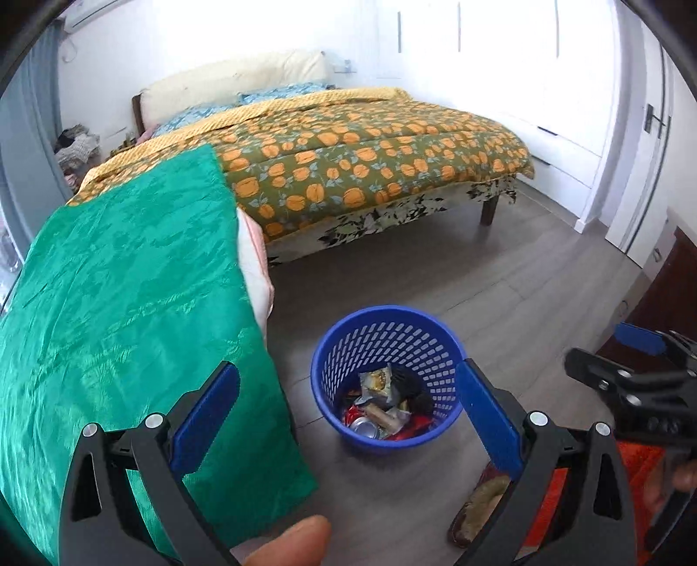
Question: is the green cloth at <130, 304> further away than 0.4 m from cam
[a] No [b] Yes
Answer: a

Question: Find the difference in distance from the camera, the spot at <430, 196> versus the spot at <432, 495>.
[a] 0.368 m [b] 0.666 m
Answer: a

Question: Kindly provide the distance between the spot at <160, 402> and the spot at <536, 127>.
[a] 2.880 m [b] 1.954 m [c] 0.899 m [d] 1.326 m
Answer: b

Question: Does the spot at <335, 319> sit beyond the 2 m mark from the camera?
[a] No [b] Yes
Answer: a

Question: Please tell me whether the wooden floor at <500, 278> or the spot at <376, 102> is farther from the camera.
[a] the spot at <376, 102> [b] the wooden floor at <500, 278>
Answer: a

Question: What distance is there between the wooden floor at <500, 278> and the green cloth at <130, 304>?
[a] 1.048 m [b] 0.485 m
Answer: a

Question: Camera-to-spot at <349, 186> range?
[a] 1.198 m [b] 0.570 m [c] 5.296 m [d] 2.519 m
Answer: b

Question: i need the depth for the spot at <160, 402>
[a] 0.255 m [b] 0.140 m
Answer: b

